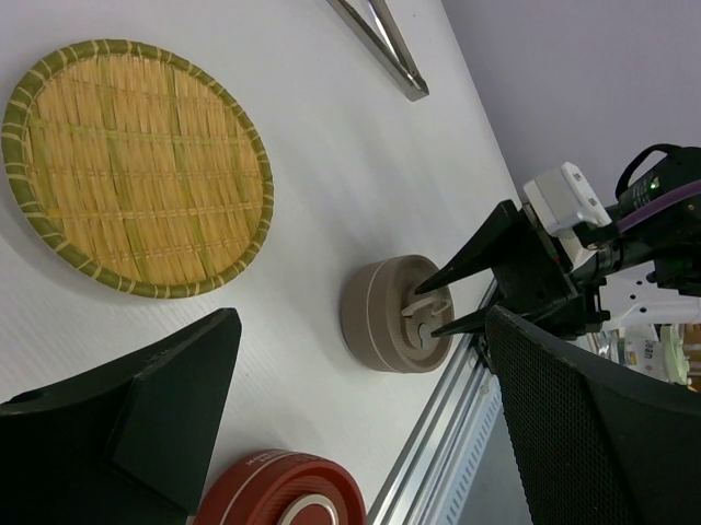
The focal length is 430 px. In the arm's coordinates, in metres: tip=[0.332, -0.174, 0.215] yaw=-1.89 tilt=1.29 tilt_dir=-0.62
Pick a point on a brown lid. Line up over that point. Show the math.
Brown lid: pixel (274, 487)
Spot straight below the gripper: (148, 351)
Gap right in the image ≈ 0.069 m
Gap up in the image ≈ -0.085 m
Image right, in the arm's axes = (cos(yaw), sin(yaw)) = (cos(-1.89), sin(-1.89)) = (-0.314, -0.949)
Image up, in the arm's axes = (-sin(yaw), cos(yaw)) = (0.949, -0.314)
Move = gap right × image right + gap up × image up = 0.069 × (-0.314, -0.949) + (-0.085) × (0.949, -0.314) = (-0.102, -0.039) m
Target = tip + move = (0.332, -0.174) + (-0.102, -0.039) = (0.230, -0.213) m
Length of the move = √((-0.102)² + (-0.039)²) = 0.109 m
Already lined up (within 0.02 m)? 0.109 ≥ 0.02, so no
